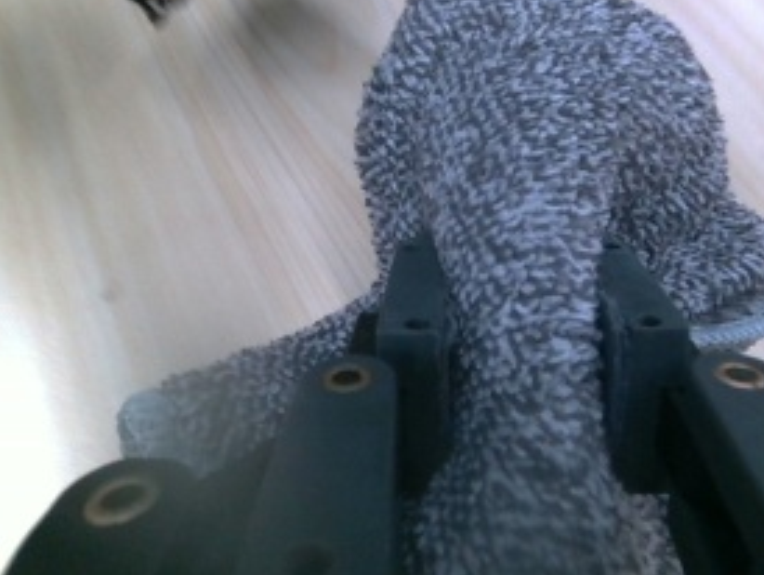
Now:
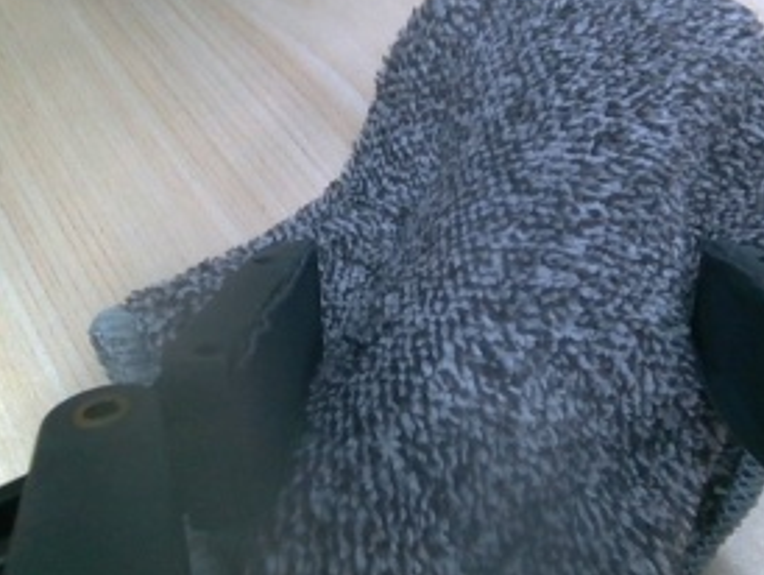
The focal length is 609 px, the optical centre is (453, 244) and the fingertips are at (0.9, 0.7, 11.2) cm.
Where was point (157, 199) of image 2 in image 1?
[235, 323]
